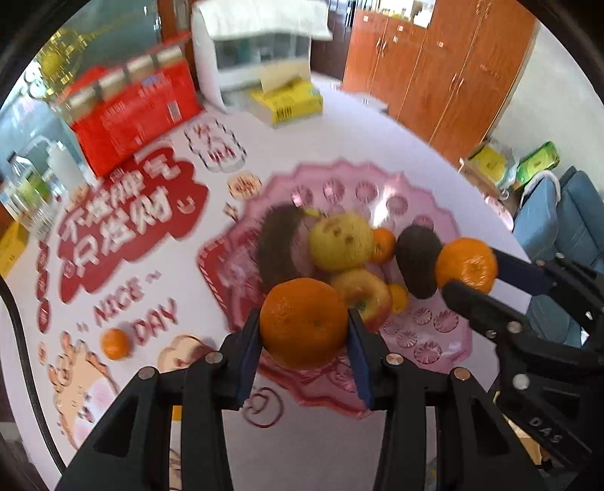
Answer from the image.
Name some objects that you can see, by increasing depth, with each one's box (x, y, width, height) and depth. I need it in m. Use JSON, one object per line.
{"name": "red yellow apple", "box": [331, 268, 62, 64], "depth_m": 0.201}
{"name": "pink plastic fruit tray", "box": [198, 160, 273, 258], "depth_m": 0.206}
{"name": "dark green avocado", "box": [395, 225, 47, 74], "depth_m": 0.218}
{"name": "yellow box", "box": [249, 79, 74, 46], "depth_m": 0.392}

